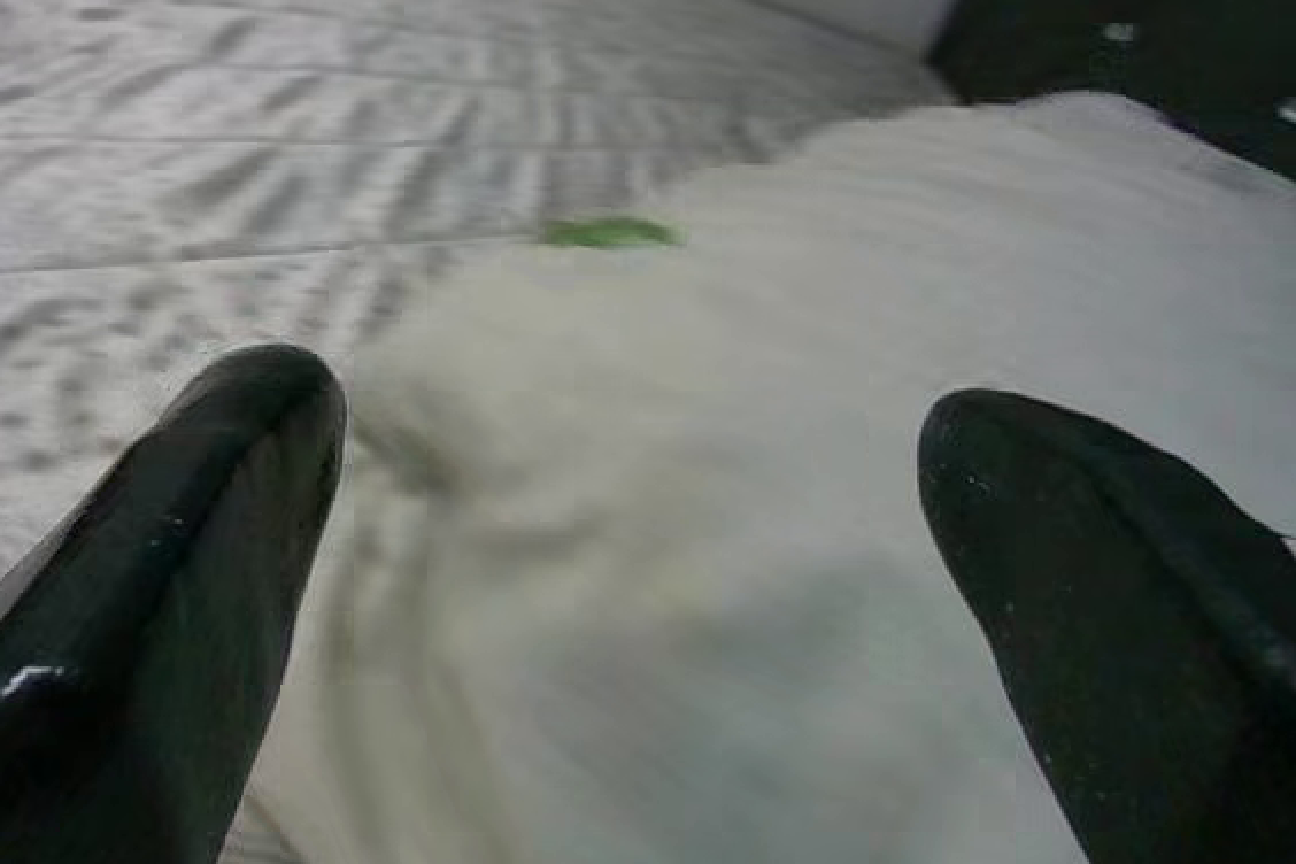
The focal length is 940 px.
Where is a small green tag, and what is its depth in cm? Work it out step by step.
Position in the image: (610, 228)
Opposite edges: (538, 237), (671, 227)
Apparent size = sqrt((671 - 538)**2 + (237 - 227)**2) = 133 px
Physical size ~ 3.9 cm
Distance = focal length * physical size / apparent size = 940 * 3.9 / 133 = 27.6 cm
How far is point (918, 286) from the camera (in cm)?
24.0
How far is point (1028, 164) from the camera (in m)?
0.333
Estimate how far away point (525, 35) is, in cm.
80.6
